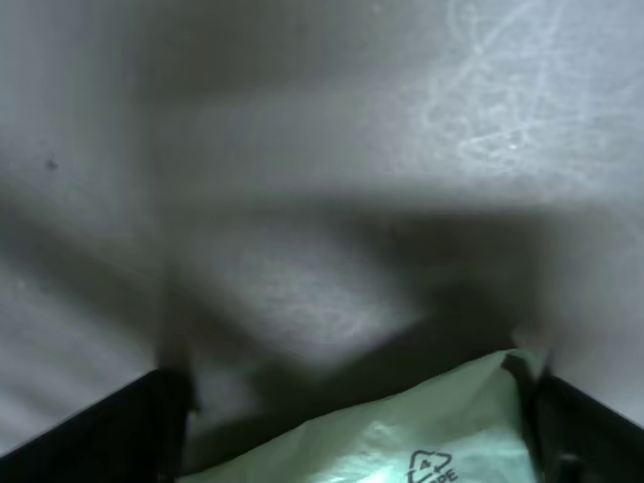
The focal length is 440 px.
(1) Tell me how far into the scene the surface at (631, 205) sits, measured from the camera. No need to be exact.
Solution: About 7 cm.
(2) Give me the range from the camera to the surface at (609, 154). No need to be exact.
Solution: About 7 cm.
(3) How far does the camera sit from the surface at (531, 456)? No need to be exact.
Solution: About 8 cm.
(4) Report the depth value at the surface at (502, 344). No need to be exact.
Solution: About 9 cm.
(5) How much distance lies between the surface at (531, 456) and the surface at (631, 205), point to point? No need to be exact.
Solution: About 5 cm.
